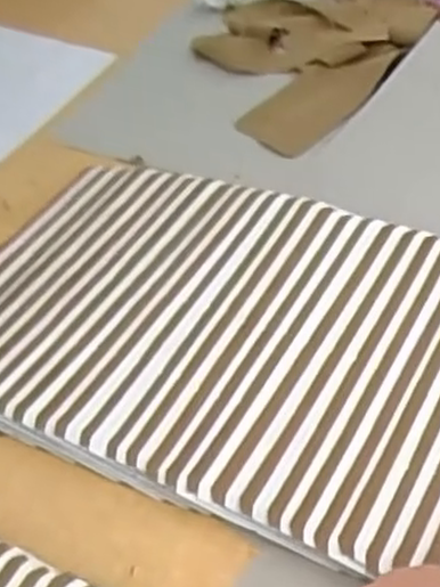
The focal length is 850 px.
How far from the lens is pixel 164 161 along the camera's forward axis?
84.0cm

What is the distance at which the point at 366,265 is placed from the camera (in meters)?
0.675

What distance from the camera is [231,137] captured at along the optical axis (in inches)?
32.67

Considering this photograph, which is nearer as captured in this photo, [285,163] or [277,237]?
[277,237]

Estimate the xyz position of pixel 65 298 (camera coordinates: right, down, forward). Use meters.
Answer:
(-0.123, 0.004, 0.692)

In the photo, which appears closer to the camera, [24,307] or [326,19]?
[24,307]

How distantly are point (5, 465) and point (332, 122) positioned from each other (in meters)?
0.456

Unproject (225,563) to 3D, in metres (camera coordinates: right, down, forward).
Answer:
(0.004, 0.167, 0.526)

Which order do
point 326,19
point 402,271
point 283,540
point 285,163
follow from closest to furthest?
point 283,540 < point 402,271 < point 285,163 < point 326,19

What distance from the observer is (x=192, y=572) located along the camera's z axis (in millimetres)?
520

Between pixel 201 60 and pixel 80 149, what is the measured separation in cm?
17.8

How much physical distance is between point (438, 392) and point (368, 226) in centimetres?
16.9

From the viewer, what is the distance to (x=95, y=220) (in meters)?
0.762

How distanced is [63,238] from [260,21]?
36.8 cm

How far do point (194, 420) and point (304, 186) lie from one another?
272 mm

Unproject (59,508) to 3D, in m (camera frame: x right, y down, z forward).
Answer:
(-0.104, 0.141, 0.564)

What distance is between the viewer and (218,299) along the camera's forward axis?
0.670 meters

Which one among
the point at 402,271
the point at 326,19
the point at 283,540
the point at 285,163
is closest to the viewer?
the point at 283,540

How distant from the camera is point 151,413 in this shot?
602 mm

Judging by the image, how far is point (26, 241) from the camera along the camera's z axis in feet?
2.457

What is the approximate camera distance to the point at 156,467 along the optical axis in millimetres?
568

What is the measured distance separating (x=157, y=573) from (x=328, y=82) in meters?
0.536
